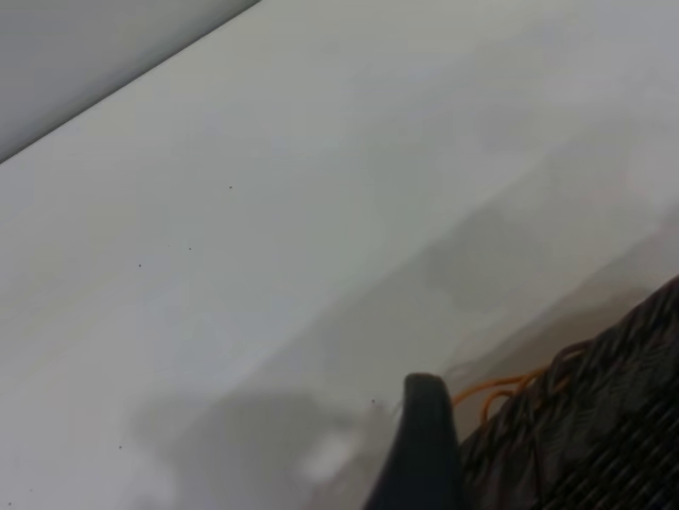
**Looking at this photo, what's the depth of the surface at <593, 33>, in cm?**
approx. 38.2 cm

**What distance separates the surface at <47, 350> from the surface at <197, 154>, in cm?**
approx. 12.8 cm

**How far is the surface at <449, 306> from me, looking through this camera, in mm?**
approx. 335 mm

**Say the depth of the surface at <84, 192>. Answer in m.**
approx. 0.351 m

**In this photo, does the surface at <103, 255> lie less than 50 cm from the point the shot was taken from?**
yes

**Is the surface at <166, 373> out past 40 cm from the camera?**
no

